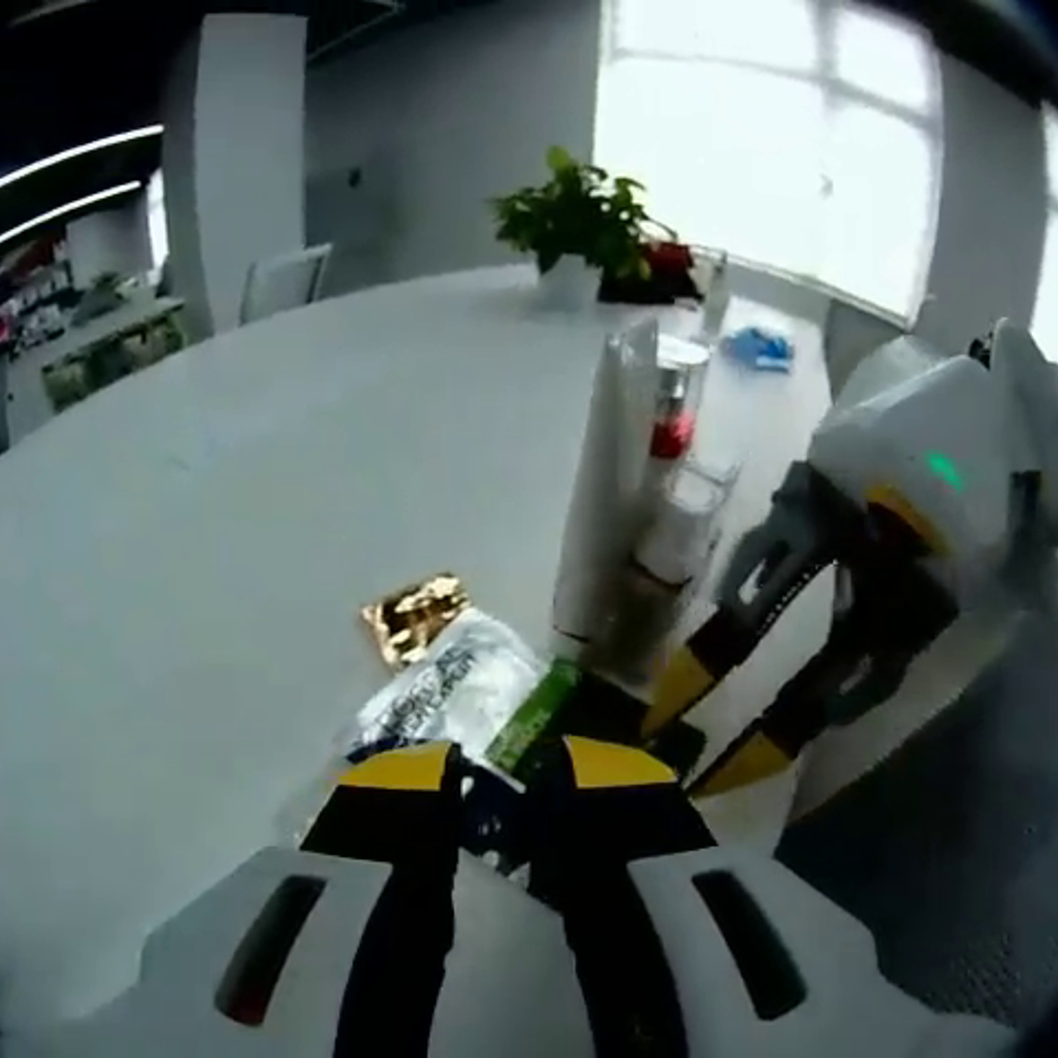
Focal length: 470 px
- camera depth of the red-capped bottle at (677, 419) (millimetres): 201
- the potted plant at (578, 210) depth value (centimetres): 80
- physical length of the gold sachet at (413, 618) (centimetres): 6
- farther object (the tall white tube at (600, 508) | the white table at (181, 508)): white table
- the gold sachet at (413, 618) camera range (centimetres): 28
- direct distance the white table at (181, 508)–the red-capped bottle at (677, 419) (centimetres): 41
